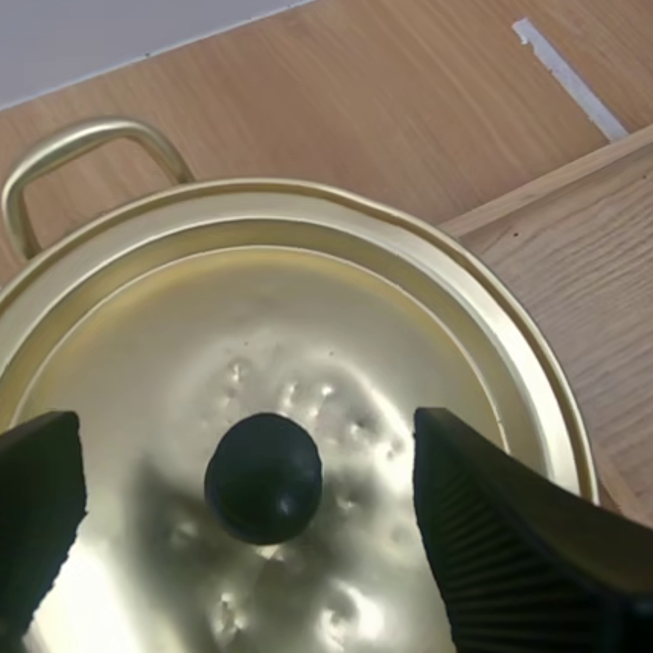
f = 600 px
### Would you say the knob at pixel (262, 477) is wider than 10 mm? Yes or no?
yes

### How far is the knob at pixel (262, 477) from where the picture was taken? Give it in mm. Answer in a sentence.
The knob at pixel (262, 477) lies at roughly 122 mm from the camera.

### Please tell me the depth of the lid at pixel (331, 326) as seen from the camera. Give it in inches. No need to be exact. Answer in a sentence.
The depth of the lid at pixel (331, 326) is 6 in.

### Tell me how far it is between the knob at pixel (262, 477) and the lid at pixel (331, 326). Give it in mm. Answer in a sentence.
The vector from the knob at pixel (262, 477) to the lid at pixel (331, 326) has a length of 53 mm.

